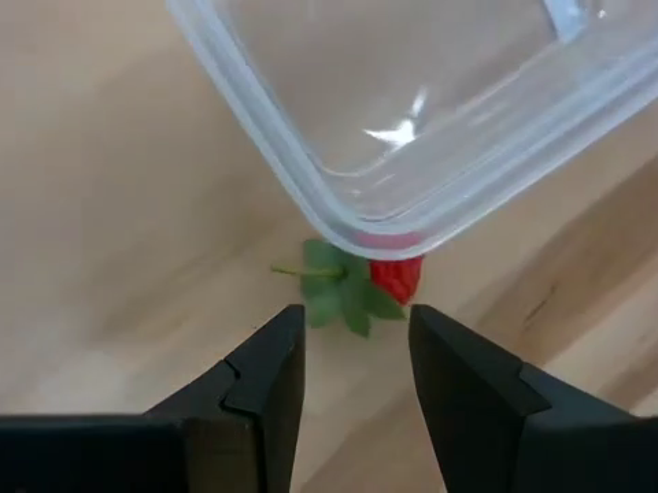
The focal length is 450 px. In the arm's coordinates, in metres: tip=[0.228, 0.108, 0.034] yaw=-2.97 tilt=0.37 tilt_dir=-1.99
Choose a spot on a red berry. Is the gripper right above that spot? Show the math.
Red berry: at (394, 273)
Where the gripper would land: (324, 297)
Offset right in the image ≈ 0.024 m
Offset up in the image ≈ 0.008 m
Image right, in the arm's axes = (cos(yaw), sin(yaw)) = (cos(-2.97), sin(-2.97)) = (-0.985, -0.171)
Image up, in the arm's axes = (-sin(yaw), cos(yaw)) = (0.171, -0.985)
Move = offset right · image right + offset up · image up = 0.024 · (-0.985, -0.171) + 0.008 · (0.171, -0.985) = (-0.022, -0.012) m
Goal = tip + move = (0.228, 0.108) + (-0.022, -0.012) = (0.206, 0.096) m
Length of the move = √((-0.022)² + (-0.012)²) = 0.025 m
Lined up (within 0.02 m)? 0.025 ≥ 0.02, so no
